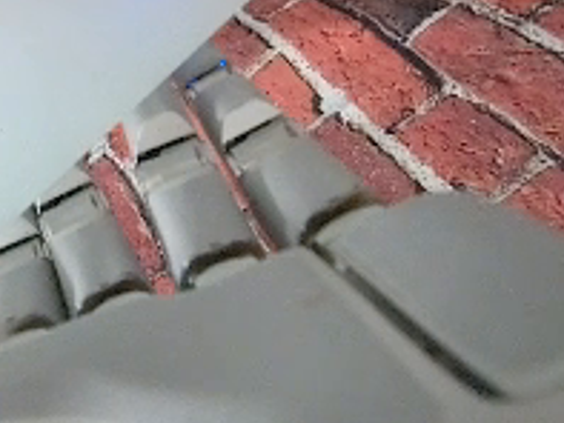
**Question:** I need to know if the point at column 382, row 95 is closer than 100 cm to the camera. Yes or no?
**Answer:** yes

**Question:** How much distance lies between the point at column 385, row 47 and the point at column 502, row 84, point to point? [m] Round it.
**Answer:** around 0.10 m

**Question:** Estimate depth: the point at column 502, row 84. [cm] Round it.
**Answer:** around 62 cm

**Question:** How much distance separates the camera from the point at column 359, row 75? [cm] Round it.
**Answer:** around 67 cm

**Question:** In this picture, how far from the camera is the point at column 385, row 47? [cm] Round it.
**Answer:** around 67 cm

